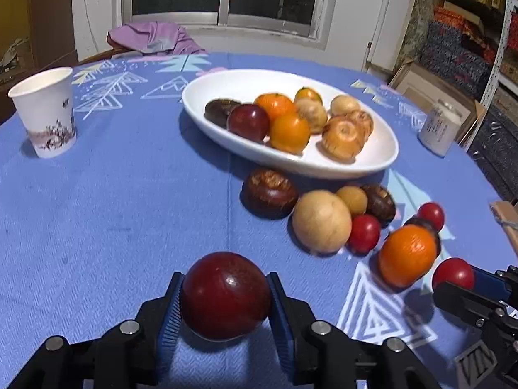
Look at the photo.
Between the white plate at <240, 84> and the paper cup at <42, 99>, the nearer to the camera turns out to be the paper cup.
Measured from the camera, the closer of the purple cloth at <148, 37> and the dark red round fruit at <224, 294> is the dark red round fruit.
